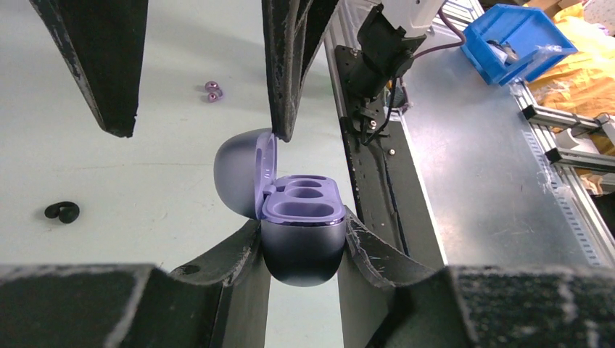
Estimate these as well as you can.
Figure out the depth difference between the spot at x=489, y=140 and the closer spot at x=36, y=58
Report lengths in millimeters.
261mm

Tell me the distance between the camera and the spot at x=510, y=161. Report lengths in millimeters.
625mm

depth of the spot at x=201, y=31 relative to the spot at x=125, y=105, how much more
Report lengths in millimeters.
364mm

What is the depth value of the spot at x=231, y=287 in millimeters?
68mm

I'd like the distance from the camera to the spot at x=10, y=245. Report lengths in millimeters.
282mm

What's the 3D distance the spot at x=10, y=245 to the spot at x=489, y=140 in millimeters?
743mm

